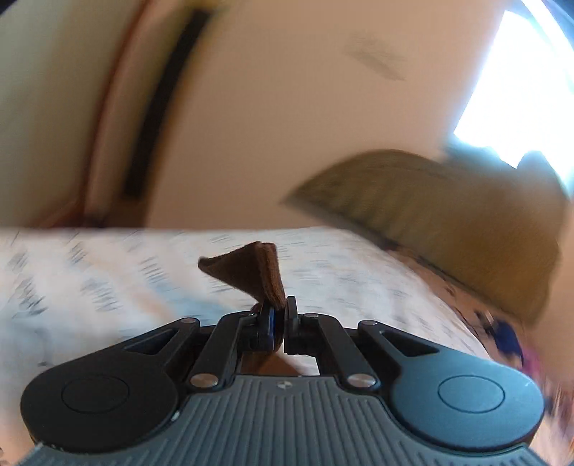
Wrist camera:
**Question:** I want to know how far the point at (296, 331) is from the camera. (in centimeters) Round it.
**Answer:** 10 cm

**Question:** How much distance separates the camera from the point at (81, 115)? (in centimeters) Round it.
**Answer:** 59 cm

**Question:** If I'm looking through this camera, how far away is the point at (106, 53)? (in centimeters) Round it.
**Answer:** 53 cm

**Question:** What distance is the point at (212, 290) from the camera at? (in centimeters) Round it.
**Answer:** 23 cm

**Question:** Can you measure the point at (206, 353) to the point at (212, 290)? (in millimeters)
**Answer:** 167 mm

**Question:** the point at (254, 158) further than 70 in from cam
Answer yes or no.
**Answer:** no

